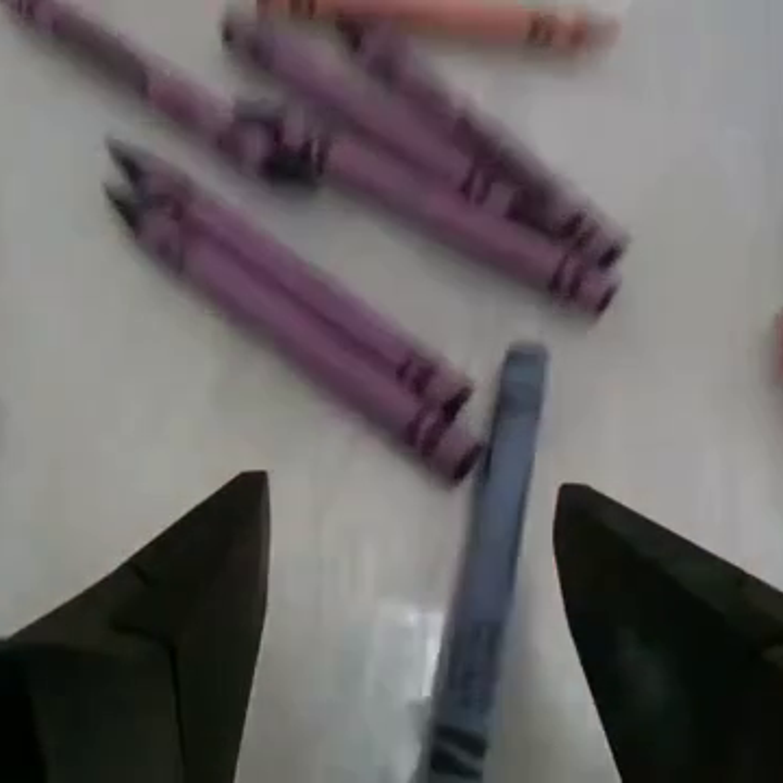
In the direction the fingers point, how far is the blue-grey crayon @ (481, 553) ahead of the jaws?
About 0.3 inches along the axis.
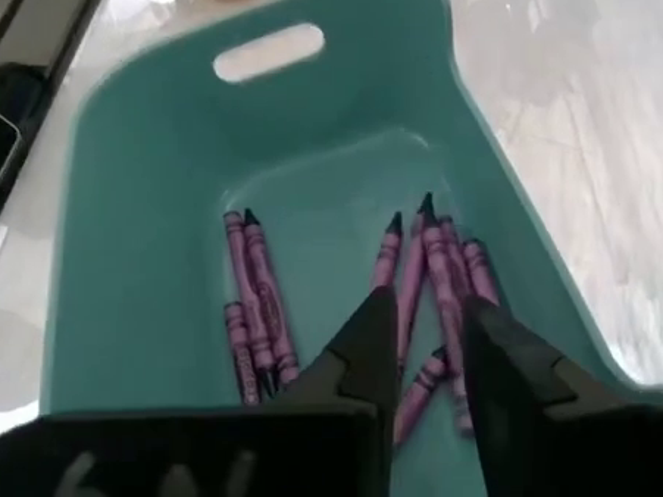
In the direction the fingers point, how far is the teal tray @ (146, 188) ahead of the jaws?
About 3.7 inches along the axis.
